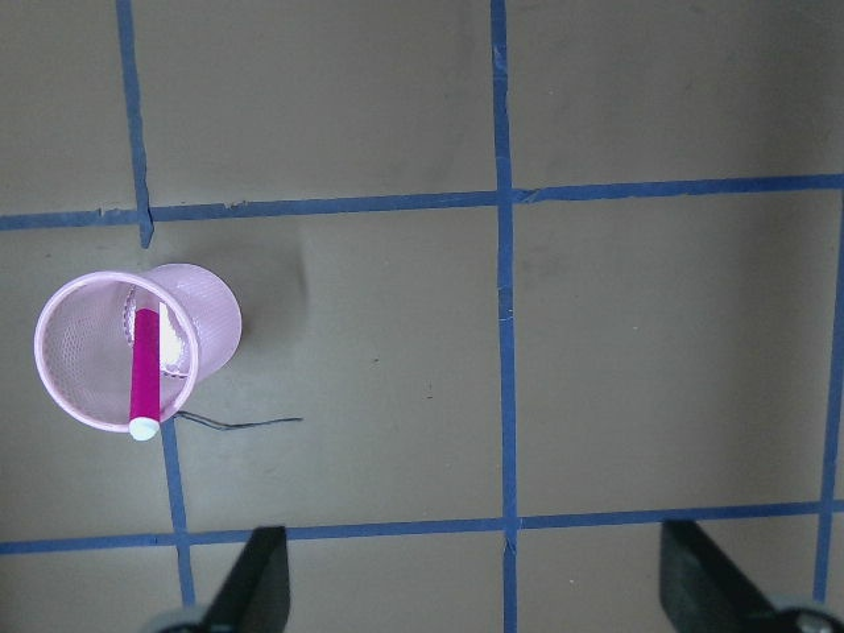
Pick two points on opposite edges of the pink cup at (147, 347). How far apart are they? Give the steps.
True span ≈ 12.1 cm
Edge pixels: (36, 360), (238, 338)
Apparent span = √((238 − 36)² + (360 − 338)²) = 203 px
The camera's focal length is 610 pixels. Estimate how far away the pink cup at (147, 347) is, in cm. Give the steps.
Distance from the camera = focal length × true span ÷ apparent span = 610 × 12.1 ÷ 203 = 36.4 cm
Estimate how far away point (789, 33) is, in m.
0.404
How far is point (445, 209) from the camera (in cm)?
42.2
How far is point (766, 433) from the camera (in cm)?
45.0
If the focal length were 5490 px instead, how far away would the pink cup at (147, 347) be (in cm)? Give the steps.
Distance from the camera = focal length × true span ÷ apparent span = 5490 × 12.1 ÷ 203 = 327.2 cm
